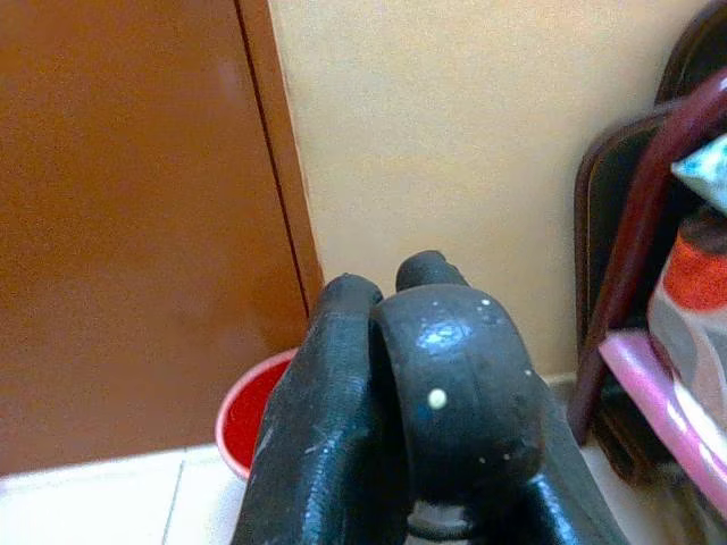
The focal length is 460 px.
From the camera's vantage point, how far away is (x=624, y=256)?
0.643 m

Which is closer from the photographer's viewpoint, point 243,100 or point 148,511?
point 243,100

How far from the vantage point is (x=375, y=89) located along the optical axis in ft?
2.026

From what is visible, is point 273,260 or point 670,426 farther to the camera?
point 273,260

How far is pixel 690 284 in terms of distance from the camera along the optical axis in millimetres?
557

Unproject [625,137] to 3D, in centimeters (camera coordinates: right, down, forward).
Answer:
(34.1, -16.6, 60.9)

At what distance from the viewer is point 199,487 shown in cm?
95.4

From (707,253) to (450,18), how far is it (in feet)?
1.326

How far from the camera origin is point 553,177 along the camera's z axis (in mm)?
701

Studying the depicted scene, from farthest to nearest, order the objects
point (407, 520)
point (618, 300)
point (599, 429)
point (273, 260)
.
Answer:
point (599, 429) → point (273, 260) → point (618, 300) → point (407, 520)

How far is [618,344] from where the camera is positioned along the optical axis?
68.7 centimetres

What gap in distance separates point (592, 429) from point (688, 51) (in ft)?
2.179

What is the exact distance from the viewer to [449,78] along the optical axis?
0.614m

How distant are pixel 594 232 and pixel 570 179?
8.6 cm

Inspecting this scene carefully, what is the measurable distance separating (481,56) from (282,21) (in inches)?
9.92

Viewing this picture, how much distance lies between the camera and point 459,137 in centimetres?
66.1

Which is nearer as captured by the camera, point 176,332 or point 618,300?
point 618,300

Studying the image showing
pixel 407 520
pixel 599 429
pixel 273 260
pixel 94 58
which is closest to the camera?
pixel 407 520

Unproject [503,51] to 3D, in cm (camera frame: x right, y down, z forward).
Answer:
(18.0, -27.3, 59.8)

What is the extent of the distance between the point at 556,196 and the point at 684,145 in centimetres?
20.2

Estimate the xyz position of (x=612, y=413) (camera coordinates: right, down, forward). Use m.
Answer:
(0.446, 0.265, 0.836)

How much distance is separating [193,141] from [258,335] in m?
0.368

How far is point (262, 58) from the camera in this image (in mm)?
584
